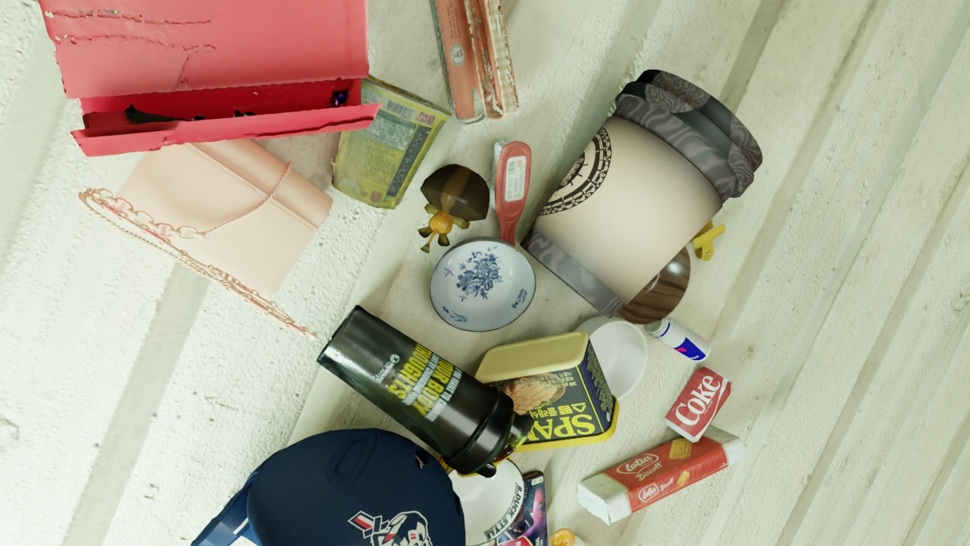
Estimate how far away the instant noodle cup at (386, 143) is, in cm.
66.3
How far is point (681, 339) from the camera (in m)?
0.894
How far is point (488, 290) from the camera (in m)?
0.731
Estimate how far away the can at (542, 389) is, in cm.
78.5
